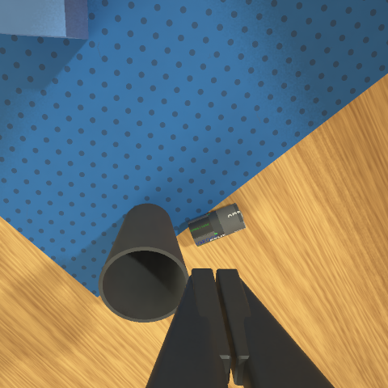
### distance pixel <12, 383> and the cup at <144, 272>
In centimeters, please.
About 25.5 centimeters

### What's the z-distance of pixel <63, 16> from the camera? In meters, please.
About 0.207 meters

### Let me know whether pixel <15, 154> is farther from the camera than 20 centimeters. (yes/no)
Yes

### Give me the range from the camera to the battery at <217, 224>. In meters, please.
About 0.330 meters

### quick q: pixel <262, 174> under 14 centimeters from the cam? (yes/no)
No

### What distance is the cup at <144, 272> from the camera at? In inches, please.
About 12.5 inches

